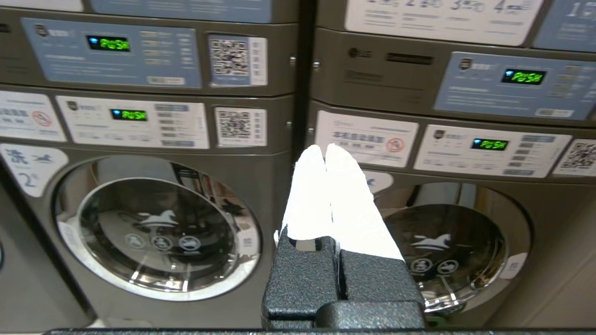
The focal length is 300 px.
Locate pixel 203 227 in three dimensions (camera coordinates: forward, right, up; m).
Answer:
(0.798, -0.250, -0.152)

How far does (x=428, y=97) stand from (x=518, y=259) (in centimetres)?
56.4

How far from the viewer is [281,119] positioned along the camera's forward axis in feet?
2.061

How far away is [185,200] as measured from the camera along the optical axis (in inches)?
29.37

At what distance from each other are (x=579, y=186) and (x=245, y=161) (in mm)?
734

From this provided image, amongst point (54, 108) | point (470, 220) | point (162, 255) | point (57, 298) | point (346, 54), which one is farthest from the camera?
point (57, 298)

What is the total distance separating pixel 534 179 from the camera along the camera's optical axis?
25.23 inches

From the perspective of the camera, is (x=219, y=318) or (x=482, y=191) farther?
(x=219, y=318)

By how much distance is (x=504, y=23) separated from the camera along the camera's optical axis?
0.464 meters

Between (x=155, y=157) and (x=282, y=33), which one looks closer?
(x=282, y=33)

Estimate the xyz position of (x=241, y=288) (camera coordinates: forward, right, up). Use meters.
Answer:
(0.947, -0.178, -0.372)

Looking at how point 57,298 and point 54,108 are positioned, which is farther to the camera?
point 57,298

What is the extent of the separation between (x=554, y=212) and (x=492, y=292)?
304 mm

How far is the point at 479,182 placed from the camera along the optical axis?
649 millimetres

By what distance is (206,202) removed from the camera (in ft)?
2.455

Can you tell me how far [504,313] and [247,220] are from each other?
926 millimetres

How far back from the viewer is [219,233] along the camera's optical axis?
2.661 ft

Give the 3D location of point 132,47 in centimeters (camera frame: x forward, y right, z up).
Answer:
(51.8, -28.5, 20.9)

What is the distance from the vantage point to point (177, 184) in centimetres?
71.4

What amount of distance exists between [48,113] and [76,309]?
2.794 feet

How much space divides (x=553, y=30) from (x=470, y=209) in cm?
38.7

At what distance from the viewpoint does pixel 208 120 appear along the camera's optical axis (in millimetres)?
608

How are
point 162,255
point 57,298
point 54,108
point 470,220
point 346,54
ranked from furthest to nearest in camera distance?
1. point 57,298
2. point 162,255
3. point 470,220
4. point 54,108
5. point 346,54
